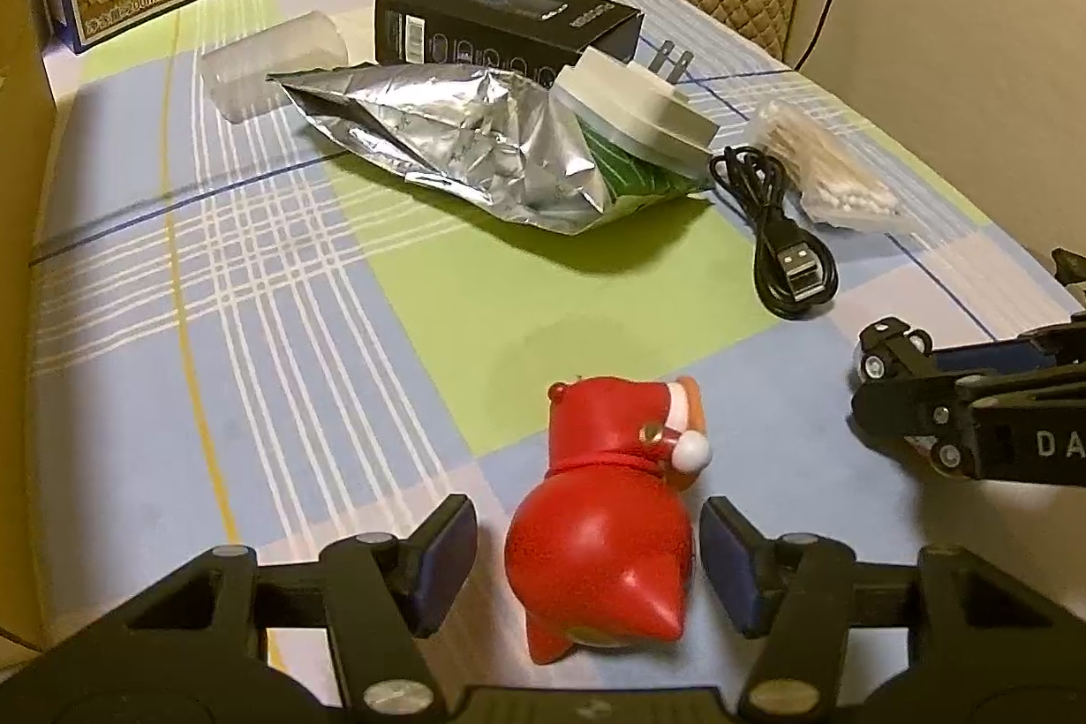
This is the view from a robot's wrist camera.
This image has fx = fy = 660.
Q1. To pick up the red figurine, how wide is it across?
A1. Around 1.5 inches, I'd say.

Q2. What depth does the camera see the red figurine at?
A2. 5.0 inches or so.

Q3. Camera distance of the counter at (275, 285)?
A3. The depth is 8.9 inches.

